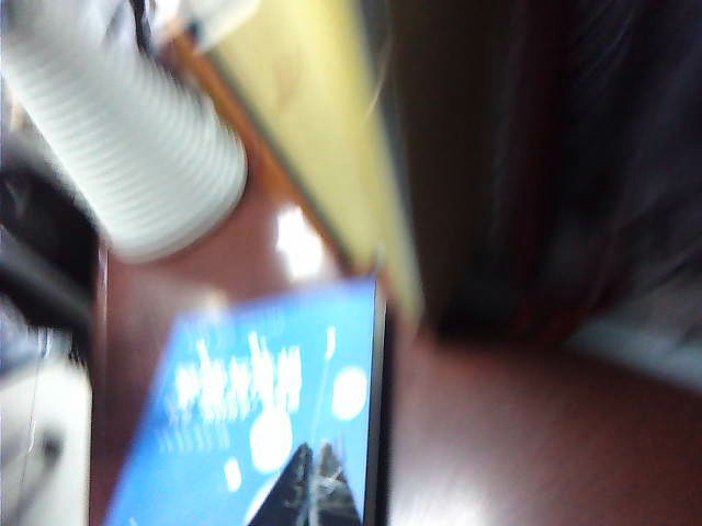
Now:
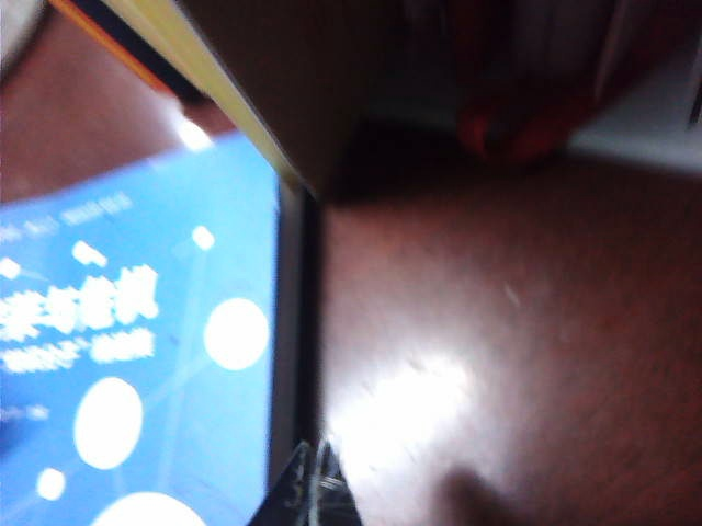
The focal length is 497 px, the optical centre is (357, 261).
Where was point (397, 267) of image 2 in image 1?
[471, 398]
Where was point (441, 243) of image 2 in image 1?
[496, 388]
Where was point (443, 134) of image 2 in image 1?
[501, 329]
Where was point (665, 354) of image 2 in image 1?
[607, 461]
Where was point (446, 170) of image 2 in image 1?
[502, 349]
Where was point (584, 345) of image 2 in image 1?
[567, 452]
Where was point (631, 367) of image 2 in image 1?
[590, 466]
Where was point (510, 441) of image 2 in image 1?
[526, 497]
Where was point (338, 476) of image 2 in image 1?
on the gripper
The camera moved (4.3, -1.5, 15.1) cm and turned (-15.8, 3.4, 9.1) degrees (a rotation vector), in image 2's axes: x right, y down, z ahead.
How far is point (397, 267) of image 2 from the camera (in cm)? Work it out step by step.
Same point in image 1: (471, 398)
Lens distortion: small
With the camera's turn undone = (471, 398) rotated by (15.8, -3.4, -9.1) degrees = (446, 241)
Shift in x = 446 − 397 = 49 px
Pixels from centre = 446 − 357 = 89 px
Depth = (focal length × move right − pixels from centre × move ahead) ÷ shift = (497 × 4.3 − 89 × 15.1) ÷ 49 = (2137.1 − 1343.9) ÷ 49 = 793.2 ÷ 49 = 16.2 cm
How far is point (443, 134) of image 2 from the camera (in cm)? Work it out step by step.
Same point in image 1: (501, 329)
Lens distortion: small
With the camera's turn undone = (501, 329) rotated by (15.8, -3.4, -9.1) degrees = (468, 170)
Shift in y = 170 − 134 = 36 px
Pixels from centre = 170 − 261 = -91 px
Depth = (focal length × move down − pixels from centre × move ahead) ÷ shift = (497 × (-1.5) − (-91) × 15.1) ÷ 36 = (-745.5 − (-1374.1)) ÷ 36 = 628.6 ÷ 36 = 17.5 cm
